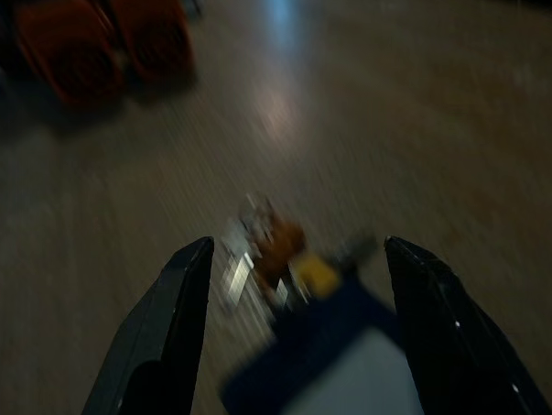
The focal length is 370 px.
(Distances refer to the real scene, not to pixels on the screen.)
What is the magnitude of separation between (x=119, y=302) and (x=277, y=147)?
0.140 metres

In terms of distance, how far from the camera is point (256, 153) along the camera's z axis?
0.818ft

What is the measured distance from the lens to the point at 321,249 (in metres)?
0.177

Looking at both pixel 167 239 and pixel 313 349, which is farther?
pixel 167 239

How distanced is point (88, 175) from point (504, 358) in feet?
0.859

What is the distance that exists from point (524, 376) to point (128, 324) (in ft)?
0.251

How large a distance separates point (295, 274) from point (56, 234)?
0.498ft

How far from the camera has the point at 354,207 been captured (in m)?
0.198

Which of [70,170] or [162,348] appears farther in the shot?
[70,170]

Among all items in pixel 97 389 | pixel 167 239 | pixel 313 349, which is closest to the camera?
pixel 97 389

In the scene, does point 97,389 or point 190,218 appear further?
point 190,218

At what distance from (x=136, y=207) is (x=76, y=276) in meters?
0.053

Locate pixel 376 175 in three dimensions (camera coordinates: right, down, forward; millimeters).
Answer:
(61, -19, 218)

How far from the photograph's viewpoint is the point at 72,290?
7.29 inches

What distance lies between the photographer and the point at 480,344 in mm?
69

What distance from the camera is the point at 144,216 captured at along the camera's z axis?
0.706 feet

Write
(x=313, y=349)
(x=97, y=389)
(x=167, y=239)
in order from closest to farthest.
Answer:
(x=97, y=389), (x=313, y=349), (x=167, y=239)

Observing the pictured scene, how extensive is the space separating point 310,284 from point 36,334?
5.25 inches

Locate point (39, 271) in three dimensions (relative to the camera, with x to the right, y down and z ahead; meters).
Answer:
(-0.131, 0.036, 0.197)

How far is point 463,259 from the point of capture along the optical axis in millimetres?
169

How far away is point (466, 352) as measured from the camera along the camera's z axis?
0.222ft

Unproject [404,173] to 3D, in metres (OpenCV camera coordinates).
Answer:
(0.077, -0.020, 0.217)

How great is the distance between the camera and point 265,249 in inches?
6.50
